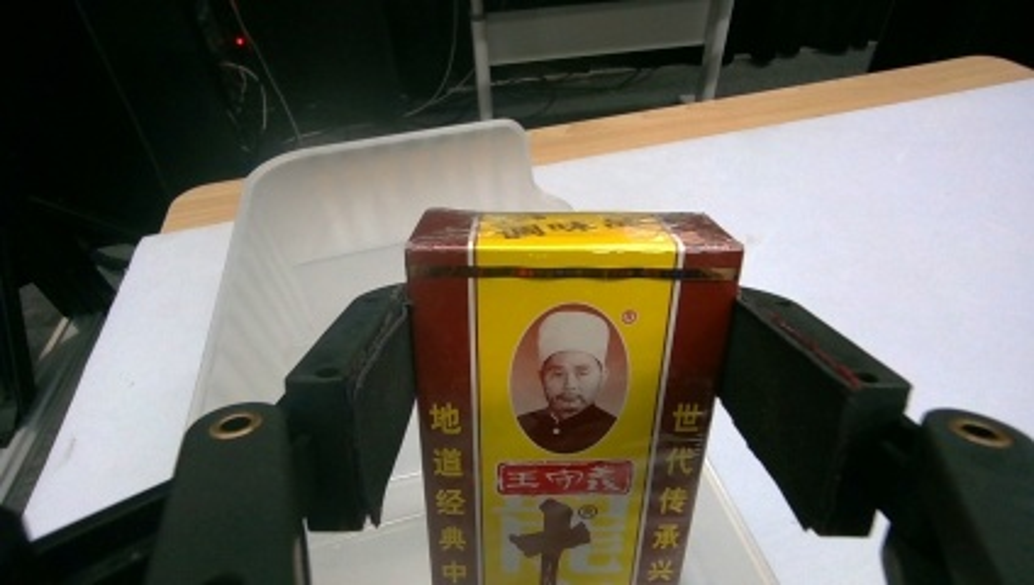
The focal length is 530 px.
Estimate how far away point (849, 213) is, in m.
0.333
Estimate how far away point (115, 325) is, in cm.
29.4
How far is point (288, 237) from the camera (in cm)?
23.7
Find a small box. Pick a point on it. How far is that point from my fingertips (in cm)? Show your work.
Where the fingertips would meet: pixel (562, 327), depth ≈ 11.4 cm
Small box: pixel (571, 303), depth ≈ 8.9 cm
Ahead = object depth - fingertip depth = 8.9 - 11.4 = -2.5 cm
Right of the fingertips ≈ 0.0 cm
Down from the fingertips ≈ -0.6 cm
Total distance = √(ahead² + right² + down²) = √((-2.5)² + 0.0² + (-0.6)²) = 2.6 cm
